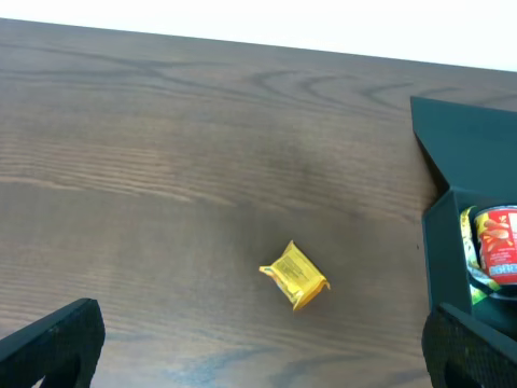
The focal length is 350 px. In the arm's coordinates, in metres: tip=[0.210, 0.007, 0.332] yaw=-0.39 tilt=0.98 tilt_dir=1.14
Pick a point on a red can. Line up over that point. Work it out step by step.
Red can: pixel (513, 264)
Where the gripper would land: (239, 376)
Error right in the picture ≈ 0.315 m
Error up in the picture ≈ 0.115 m
Picture right, in the arm's axes = (cos(yaw), sin(yaw)) = (cos(-0.39), sin(-0.39)) = (0.925, -0.380)
Picture up, in the arm's axes = (-sin(yaw), cos(yaw)) = (0.380, 0.925)
Move = error right × picture right + error up × picture up = 0.315 × (0.925, -0.380) + 0.115 × (0.380, 0.925) = (0.335, -0.013) m
Target = tip + move = (0.210, 0.007) + (0.335, -0.013) = (0.545, -0.006) m
Distance to move = √(0.335² + (-0.013)²) = 0.335 m
Lined up to begin with (within 0.02 m)? 0.335 ≥ 0.02, so no
